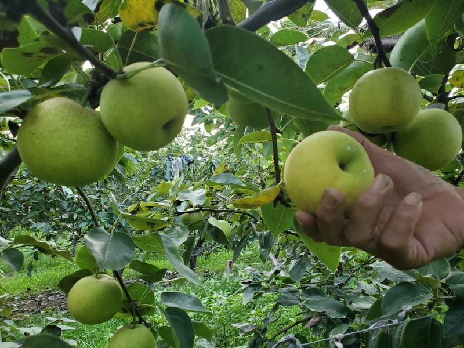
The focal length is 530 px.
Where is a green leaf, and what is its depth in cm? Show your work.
Location: (264, 74)
Edge pixels: (206, 32), (337, 118)
Size in the image = √((337 - 206)² + (118 - 32)²) = 157 px
Actual size ≈ 11.9 cm
Distance = focal length · actual size / size in the image = 530 · 11.9 / 157 = 40.2 cm
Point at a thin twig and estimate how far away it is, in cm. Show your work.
Location: (214, 211)
Edge pixels: (174, 211), (255, 217)
Size in the image = √((255 - 174)² + (217 - 211)²) = 81 px
Actual size ≈ 14.5 cm
Distance = focal length · actual size / size in the image = 530 · 14.5 / 81 = 94.9 cm
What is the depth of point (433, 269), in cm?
77.3
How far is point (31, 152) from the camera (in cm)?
46.1
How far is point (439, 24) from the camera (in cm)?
56.4
